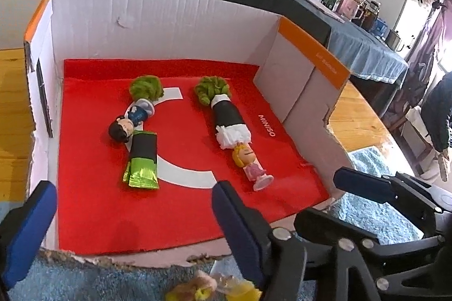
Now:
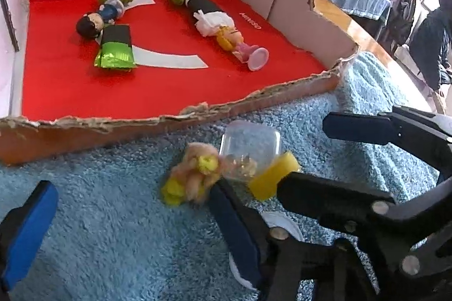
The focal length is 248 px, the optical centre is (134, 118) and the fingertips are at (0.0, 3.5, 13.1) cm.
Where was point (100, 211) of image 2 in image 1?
out of view
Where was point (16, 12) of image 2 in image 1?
[52, 91]
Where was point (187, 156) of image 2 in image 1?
[190, 284]
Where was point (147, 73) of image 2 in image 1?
[167, 190]
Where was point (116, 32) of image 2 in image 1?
[144, 143]
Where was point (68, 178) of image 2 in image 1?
[94, 277]
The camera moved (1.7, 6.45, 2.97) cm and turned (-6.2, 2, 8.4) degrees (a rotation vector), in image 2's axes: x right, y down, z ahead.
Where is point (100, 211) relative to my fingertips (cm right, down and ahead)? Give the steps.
In image 1: out of view, so can't triangulate
Estimated depth ≈ 11.3 cm
Right of the camera ≈ -1.6 cm
Down from the camera ≈ 4.5 cm
From the fingertips = (right, down, depth) − fingertips = (-1.6, 4.5, 11.3) − (0.0, 3.5, 13.1) = (-1.6, 1.0, -1.8) cm
Between the fingers? yes
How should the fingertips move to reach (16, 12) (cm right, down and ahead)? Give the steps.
In image 1: (52, 91)
Lens distortion: too large to triangulate
Estimated depth ≈ 19.2 cm
Right of the camera ≈ -10.6 cm
Down from the camera ≈ -9.6 cm
From the fingertips = (right, down, depth) − fingertips = (-10.6, -9.6, 19.2) − (0.0, 3.5, 13.1) = (-10.6, -13.1, 6.1) cm
Between the fingers? no
